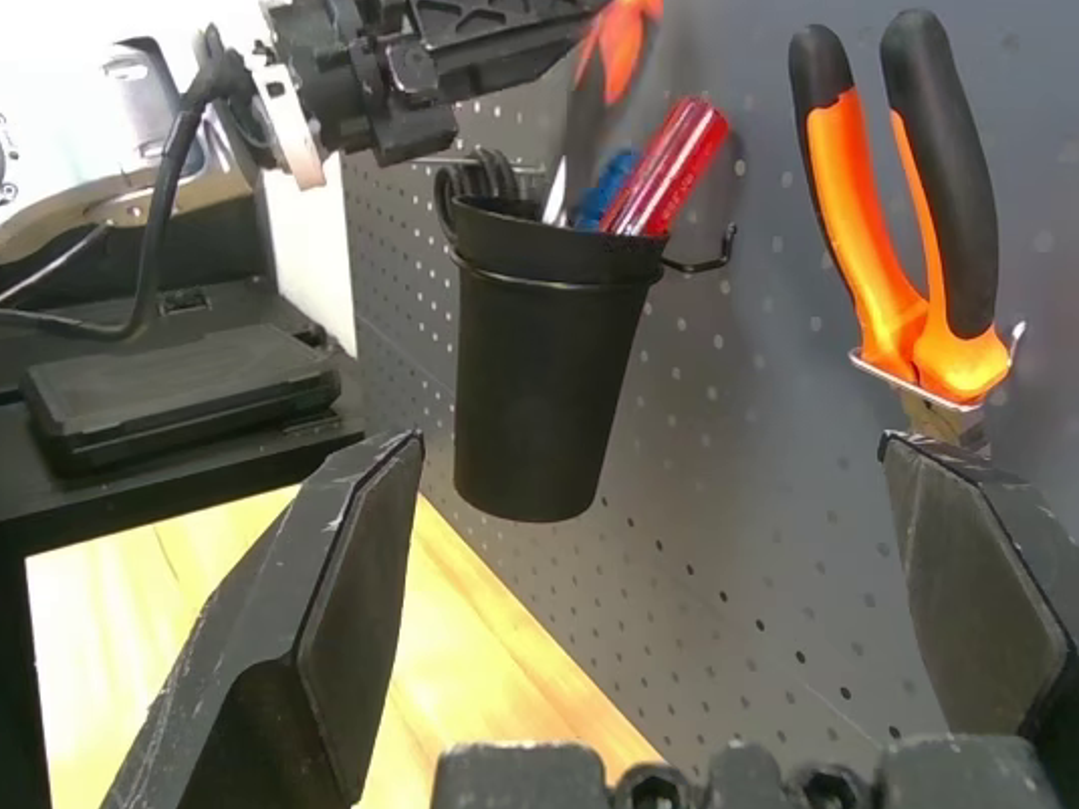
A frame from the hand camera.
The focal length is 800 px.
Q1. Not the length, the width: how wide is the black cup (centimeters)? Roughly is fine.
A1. 6

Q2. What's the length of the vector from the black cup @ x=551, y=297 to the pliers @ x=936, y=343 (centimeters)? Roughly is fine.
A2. 13

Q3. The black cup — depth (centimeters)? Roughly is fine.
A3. 28

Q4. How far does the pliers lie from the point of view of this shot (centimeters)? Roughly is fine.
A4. 22

